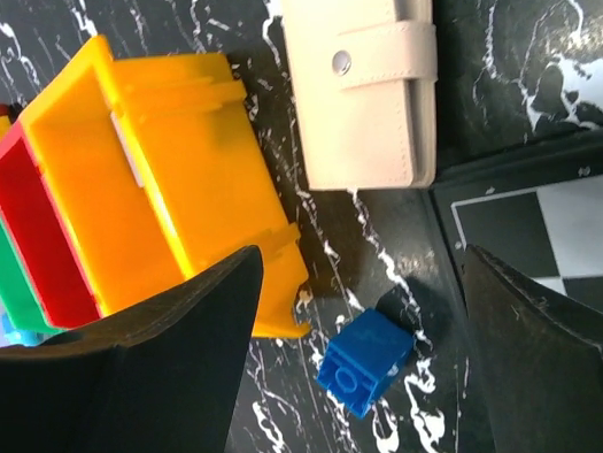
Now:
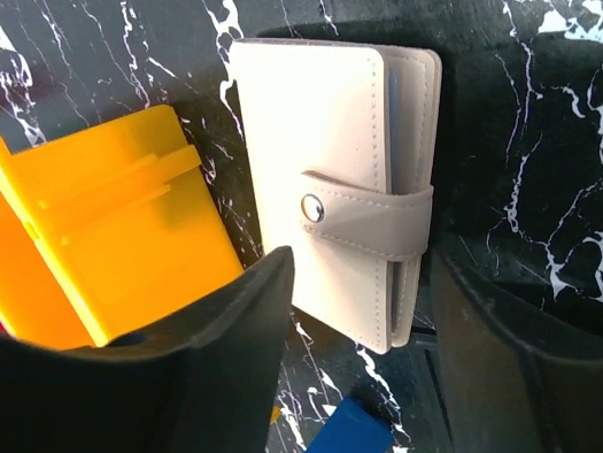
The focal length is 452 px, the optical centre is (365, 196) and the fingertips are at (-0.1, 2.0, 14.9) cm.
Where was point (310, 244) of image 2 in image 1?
[340, 102]
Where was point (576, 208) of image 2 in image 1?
[536, 38]
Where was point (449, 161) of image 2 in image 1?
[438, 30]
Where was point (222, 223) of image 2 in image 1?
[261, 154]
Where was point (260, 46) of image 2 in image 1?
out of view
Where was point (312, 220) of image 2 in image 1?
[342, 75]
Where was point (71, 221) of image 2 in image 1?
[148, 106]
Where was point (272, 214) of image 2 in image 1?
[309, 94]
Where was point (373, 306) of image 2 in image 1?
[397, 135]
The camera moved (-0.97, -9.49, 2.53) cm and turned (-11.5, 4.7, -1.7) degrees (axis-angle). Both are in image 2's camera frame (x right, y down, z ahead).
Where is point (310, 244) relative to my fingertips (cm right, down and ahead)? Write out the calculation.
Same point in image 1: (340, 102)
Lens distortion: small
Corrected for the turn = (340, 102) rotated by (11.5, -4.7, 1.7) degrees = (304, -1)
Shift in y = -1 - 244 = -245 px
Pixels from centre = -1 - 196 = -197 px
Depth = (focal length * move down - pixels from centre * move ahead) / shift = (452 * (-9.49) - (-197) * 2.53) / (-245) = (-4289.48 - (-498.41)) / (-245) = -3791.07 / (-245) = 15.5 cm
Right of the camera = (x - centre x) * depth / focal length = (310 - 365) * 15.5 / 452 = -1.9 cm
Down from the camera = (y - centre y) * depth / focal length = (244 - 196) * 15.5 / 452 = 1.6 cm
Offset = (right, down, depth) - fingertips = (-1.9, 1.6, 15.5) - (-0.1, 2.0, 14.9) = (-1.8, -0.4, 0.6) cm
Between the fingers? maybe
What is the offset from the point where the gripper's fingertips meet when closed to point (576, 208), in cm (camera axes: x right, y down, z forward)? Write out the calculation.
Same point in image 1: (536, 38)
Lens distortion: small
Corrected for the turn = (536, 38) rotated by (11.5, -4.7, 1.7) degrees = (515, -61)
Shift in y = -61 - 208 = -269 px
Pixels from centre = -61 - 196 = -257 px
Depth = (focal length * move down - pixels from centre * move ahead) / shift = (452 * (-9.49) - (-257) * 2.53) / (-269) = (-4289.48 - (-650.21)) / (-269) = -3639.27 / (-269) = 13.5 cm
Right of the camera = (x - centre x) * depth / focal length = (576 - 365) * 13.5 / 452 = 6.3 cm
Down from the camera = (y - centre y) * depth / focal length = (208 - 196) * 13.5 / 452 = 0.4 cm
Offset = (right, down, depth) - fingertips = (6.3, 0.4, 13.5) - (-0.1, 2.0, 14.9) = (6.4, -1.6, -1.4) cm
Between the fingers? no
